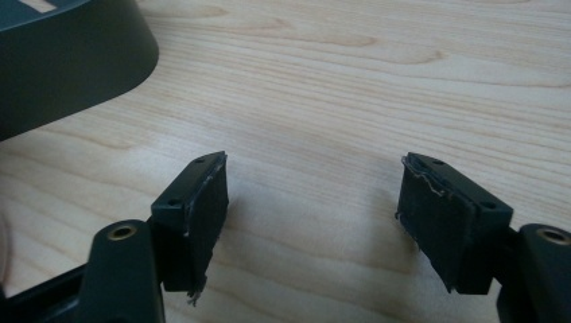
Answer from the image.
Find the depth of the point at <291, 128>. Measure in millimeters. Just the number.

124

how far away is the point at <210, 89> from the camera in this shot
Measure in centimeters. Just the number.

13.5

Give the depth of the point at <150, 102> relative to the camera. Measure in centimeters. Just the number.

13.2

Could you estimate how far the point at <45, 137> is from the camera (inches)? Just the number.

4.8

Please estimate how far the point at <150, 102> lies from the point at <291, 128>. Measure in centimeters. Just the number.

6.6

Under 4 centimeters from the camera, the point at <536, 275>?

nope

